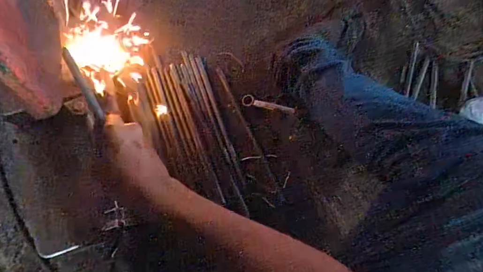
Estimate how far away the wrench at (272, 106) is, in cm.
69.3
